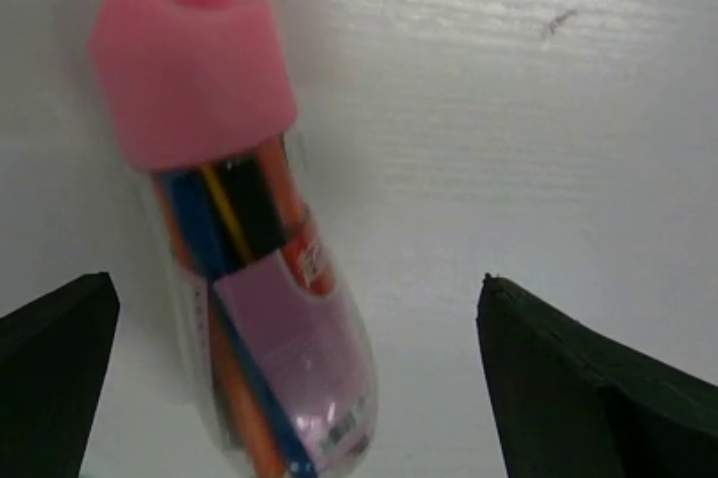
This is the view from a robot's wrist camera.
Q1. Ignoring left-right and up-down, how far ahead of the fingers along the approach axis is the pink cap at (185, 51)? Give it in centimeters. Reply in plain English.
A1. The fingertips would come level with the pink cap at (185, 51) after a forward move of 3.2 centimeters.

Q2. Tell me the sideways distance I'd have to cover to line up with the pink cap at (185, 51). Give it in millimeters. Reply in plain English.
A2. The lateral offset of the pink cap at (185, 51) from the gripper fingertips is 20 millimeters left.

